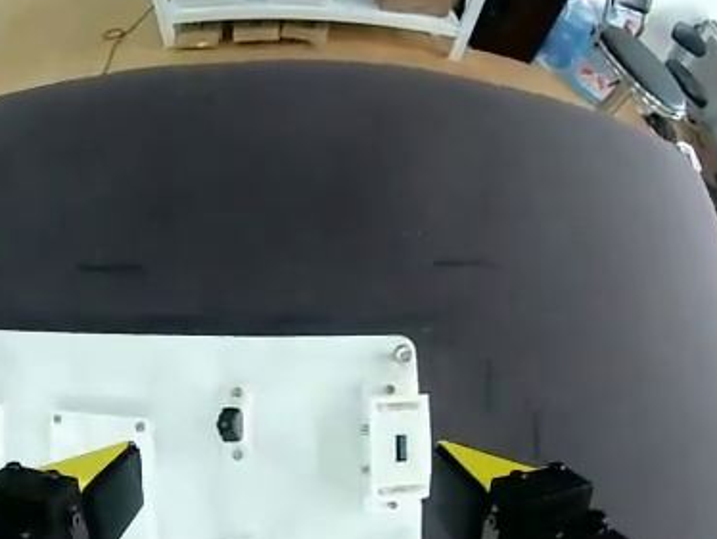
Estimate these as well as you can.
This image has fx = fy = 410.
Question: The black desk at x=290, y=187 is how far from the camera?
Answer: 249 millimeters

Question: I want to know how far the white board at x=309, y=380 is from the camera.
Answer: 200 millimeters

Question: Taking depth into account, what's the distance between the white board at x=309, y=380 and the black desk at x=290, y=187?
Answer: 120 millimeters

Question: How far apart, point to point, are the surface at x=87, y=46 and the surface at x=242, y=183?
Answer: 1540 millimeters

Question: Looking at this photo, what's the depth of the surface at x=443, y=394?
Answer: 218 millimeters

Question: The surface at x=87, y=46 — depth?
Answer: 1136 millimeters

